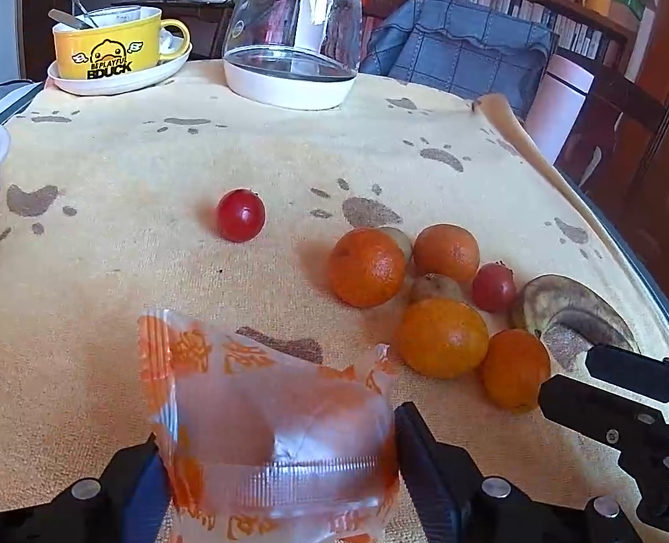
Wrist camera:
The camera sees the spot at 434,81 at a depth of 113 centimetres.
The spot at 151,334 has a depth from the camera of 10 centimetres.
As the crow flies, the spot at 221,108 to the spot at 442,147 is 23 centimetres.
